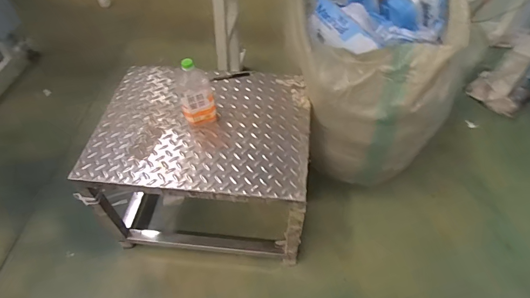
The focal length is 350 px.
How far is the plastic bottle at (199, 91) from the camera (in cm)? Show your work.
Opposite edges: (185, 58), (203, 123)
Real span ≈ 19.6 cm
Span in pixels = sqrt((203 - 185)^2 + (123 - 58)^2) = 67 px
Distance = focal length * real span / span in pixels = 350 * 19.6 / 67 = 102.4 cm
